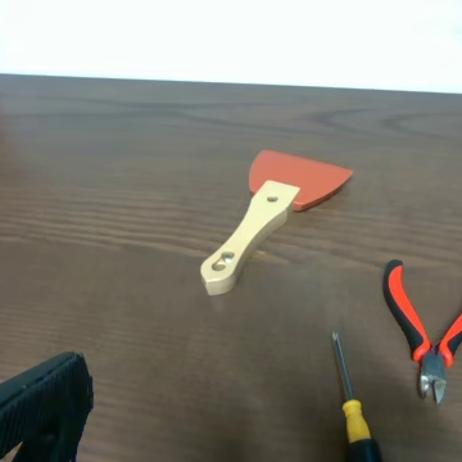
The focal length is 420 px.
[request] From the camera's viewpoint, on which side of the screwdriver at x=359, y=429 is the pliers at x=434, y=357 not located: left or right?
[reply] Left.
[request] A scan reads the image's pixels row by row starting from the top. Which does it reach first, the screwdriver at x=359, y=429 or the orange scraper at x=294, y=181?
[reply] The orange scraper.
[request] After a quarter turn clockwise of the image, which of the screwdriver at x=359, y=429 or the pliers at x=434, y=357 lies closer to the left edge?
[reply] The screwdriver.
[request] If a robot asked for the item further right, in the camera's view, chose wrongly, which did it take, the orange scraper at x=294, y=181 or the pliers at x=434, y=357?
[reply] The orange scraper.
[request] With y measured upward from the image's bottom edge, which of the pliers at x=434, y=357 or the orange scraper at x=294, y=181 comes first when sorting by y ascending?
[reply] The pliers.
[request] If you stood in front of the camera looking at it, would the screwdriver at x=359, y=429 be on your left?
[reply] Yes.
